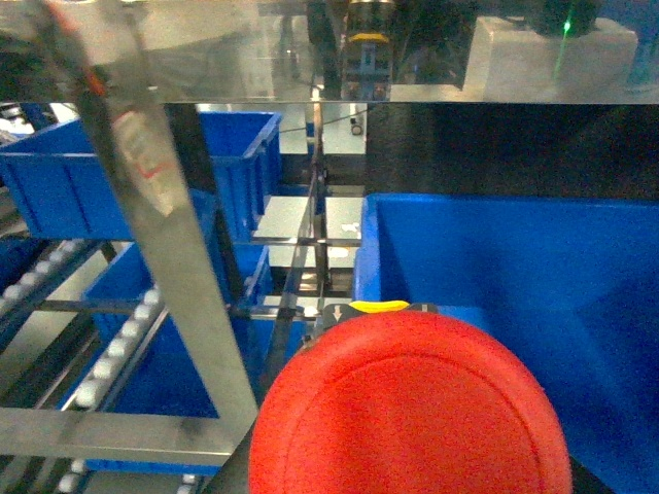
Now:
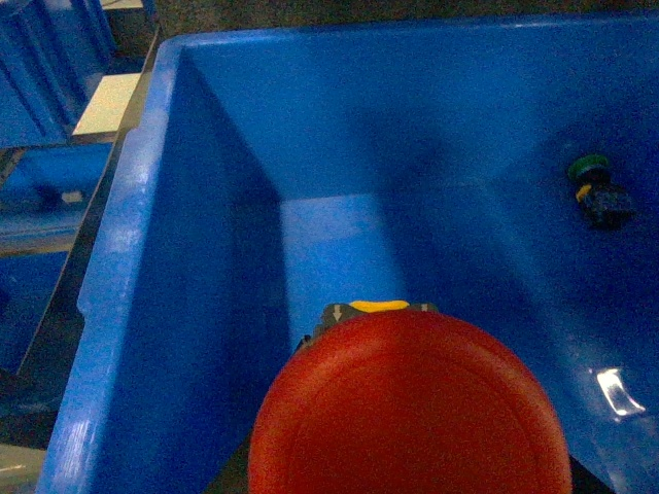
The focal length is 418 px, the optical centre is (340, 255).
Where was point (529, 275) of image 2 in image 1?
[610, 387]
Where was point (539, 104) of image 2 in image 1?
[617, 258]
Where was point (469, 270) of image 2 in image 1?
[558, 375]
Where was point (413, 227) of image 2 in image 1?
[513, 337]
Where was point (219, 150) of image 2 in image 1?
[381, 264]
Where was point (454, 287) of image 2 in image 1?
[546, 387]
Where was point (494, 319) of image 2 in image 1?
[579, 416]
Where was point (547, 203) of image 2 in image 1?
[625, 334]
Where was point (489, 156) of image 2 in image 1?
[576, 291]
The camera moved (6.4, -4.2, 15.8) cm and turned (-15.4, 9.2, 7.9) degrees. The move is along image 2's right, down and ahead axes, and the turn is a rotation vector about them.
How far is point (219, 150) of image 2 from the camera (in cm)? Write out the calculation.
In image 1: (381, 264)
Lens distortion: small
Corrected for the turn = (381, 264) rotated by (15.4, -9.2, -7.9) degrees = (307, 148)
Shift in x = 307 - 219 = 88 px
Pixels from centre = 307 - 340 = -33 px
Depth = (focal length · move right - pixels from centre · move ahead) / shift = (418 · 6.4 - (-33) · 15.8) / 88 = (2675.2 - (-521.4)) / 88 = 3196.6 / 88 = 36.3 cm
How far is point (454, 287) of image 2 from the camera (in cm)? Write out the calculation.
In image 1: (546, 387)
Lens distortion: small
Corrected for the turn = (546, 387) rotated by (15.4, -9.2, -7.9) degrees = (469, 244)
Shift in y = 244 - 287 = -43 px
Pixels from centre = 244 - 255 = -11 px
Depth = (focal length · move down - pixels from centre · move ahead) / shift = (418 · (-4.2) - (-11) · 15.8) / (-43) = (-1755.6 - (-173.8)) / (-43) = -1581.8 / (-43) = 36.8 cm
